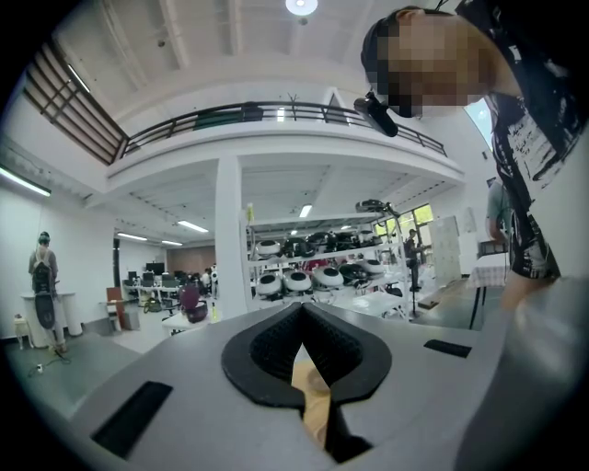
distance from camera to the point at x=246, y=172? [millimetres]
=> Approx. 2380 millimetres
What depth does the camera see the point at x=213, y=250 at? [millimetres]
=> Approx. 6402 millimetres
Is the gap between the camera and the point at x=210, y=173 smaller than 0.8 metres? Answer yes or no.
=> No
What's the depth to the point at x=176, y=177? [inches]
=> Approx. 62.6 inches
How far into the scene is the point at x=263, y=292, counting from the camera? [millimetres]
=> Approx. 1455 millimetres
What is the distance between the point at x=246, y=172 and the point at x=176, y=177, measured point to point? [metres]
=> Approx. 1.195 metres
